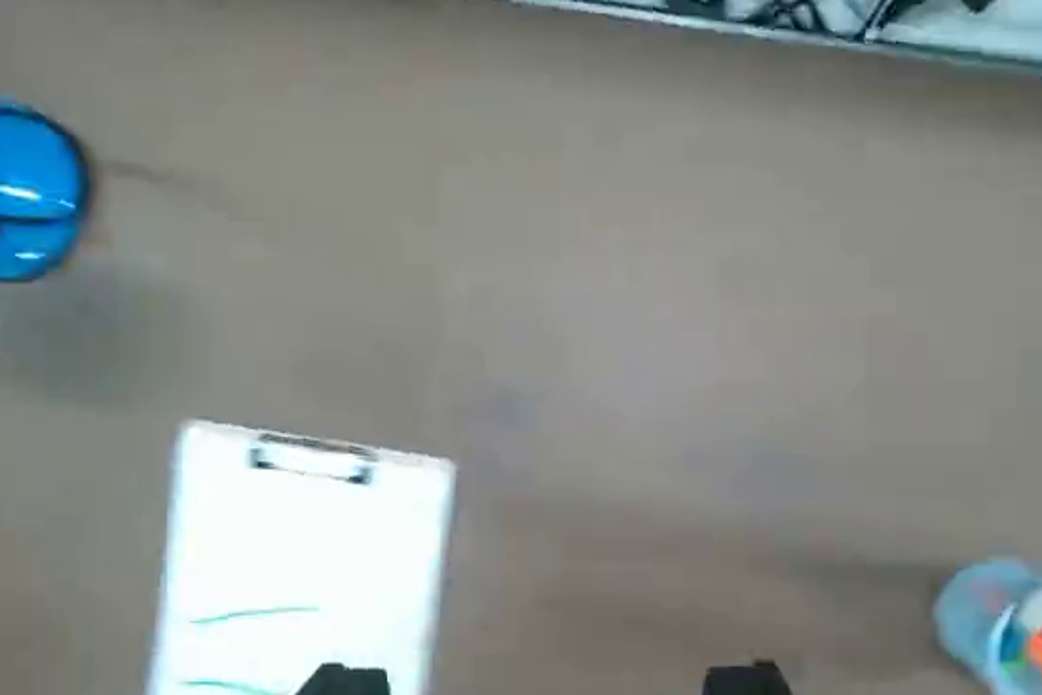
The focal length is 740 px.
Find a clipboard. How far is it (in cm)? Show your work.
Location: (302, 542)
Opposite edges: (160, 614), (431, 649)
Size in pixels = sqrt((431 - 160)^2 + (649 - 614)^2) = 273 px
Actual size: about 22.5 cm
Distance from the camera = focal length * actual size / size in pixels = 740 * 22.5 / 273 = 61.0 cm
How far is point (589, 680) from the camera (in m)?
0.568
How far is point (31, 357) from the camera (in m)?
0.589
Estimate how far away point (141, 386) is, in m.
0.582
